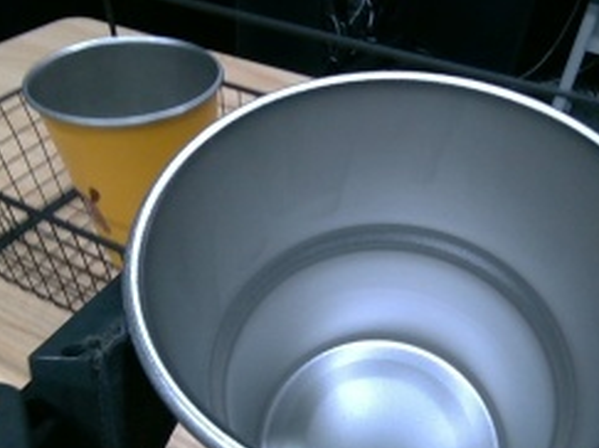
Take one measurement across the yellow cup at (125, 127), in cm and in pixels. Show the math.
True span ≈ 8.0 cm
Endpoints: (64, 161), (220, 77)
Apparent span = √((220 - 64)² + (161 - 77)²) = 177 px
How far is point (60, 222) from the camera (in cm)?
21.7
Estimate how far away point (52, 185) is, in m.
0.36
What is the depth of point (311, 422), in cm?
11.2
